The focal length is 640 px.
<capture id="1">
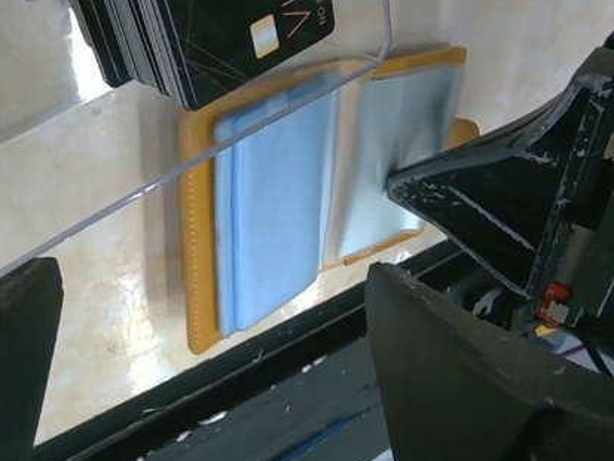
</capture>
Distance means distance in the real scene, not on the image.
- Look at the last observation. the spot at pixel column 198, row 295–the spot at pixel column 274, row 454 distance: 6 inches.
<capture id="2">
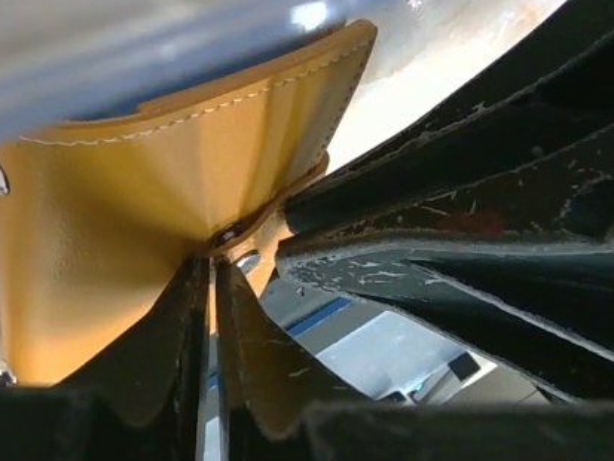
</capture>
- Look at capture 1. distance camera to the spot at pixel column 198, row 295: 10 inches.
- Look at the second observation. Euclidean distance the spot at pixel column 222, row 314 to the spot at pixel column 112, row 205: 1 inch.
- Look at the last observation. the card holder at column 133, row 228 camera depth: 5 inches.
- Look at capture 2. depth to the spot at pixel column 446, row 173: 5 inches.
